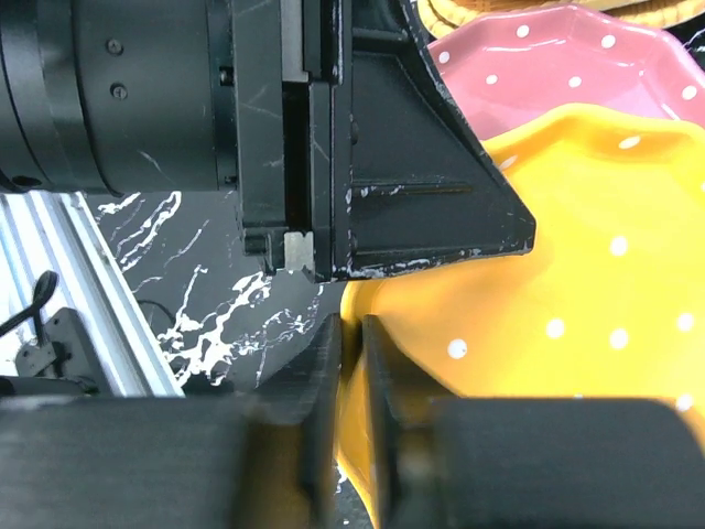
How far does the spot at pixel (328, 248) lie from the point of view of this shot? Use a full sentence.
The picture puts the spot at pixel (328, 248) at a depth of 11.1cm.
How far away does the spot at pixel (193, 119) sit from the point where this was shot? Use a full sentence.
Looking through the camera, the spot at pixel (193, 119) is about 10.2cm away.
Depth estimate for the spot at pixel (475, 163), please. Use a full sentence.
Looking through the camera, the spot at pixel (475, 163) is about 13.4cm away.
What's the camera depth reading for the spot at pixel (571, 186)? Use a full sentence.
The estimated depth of the spot at pixel (571, 186) from the camera is 16.4cm.
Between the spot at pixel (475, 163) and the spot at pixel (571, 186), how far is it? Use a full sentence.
The spot at pixel (571, 186) and the spot at pixel (475, 163) sit about 5.4cm from each other.
